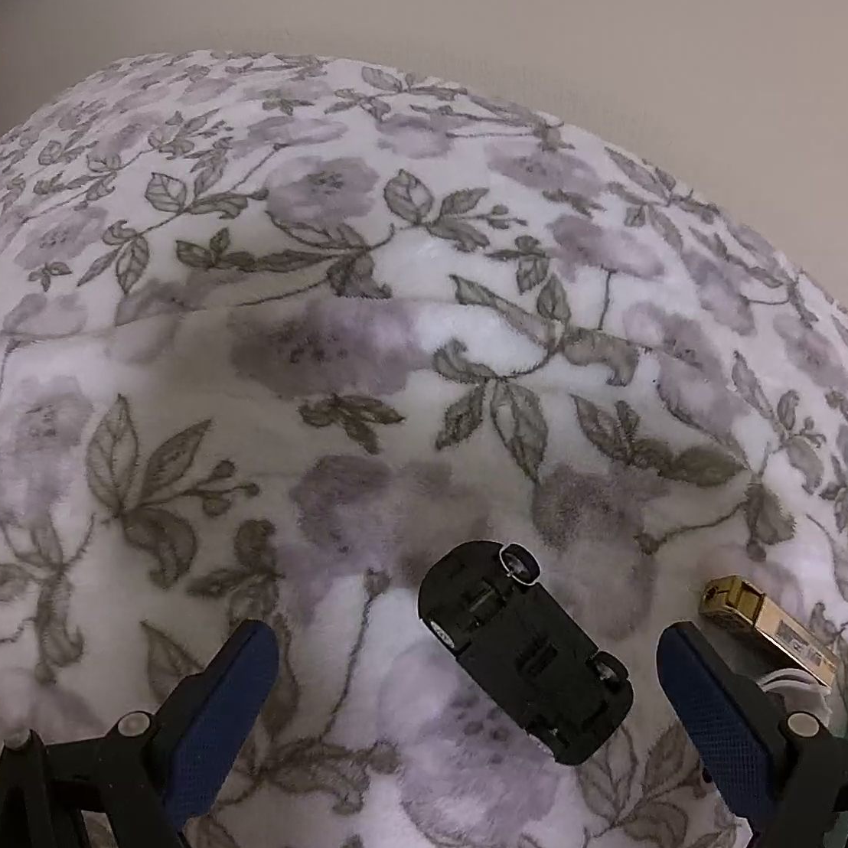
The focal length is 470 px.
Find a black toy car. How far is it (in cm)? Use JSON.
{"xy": [525, 650], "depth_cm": 12.9}
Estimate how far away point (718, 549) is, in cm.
17.9
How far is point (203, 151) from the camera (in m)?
0.206
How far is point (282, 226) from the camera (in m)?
0.192
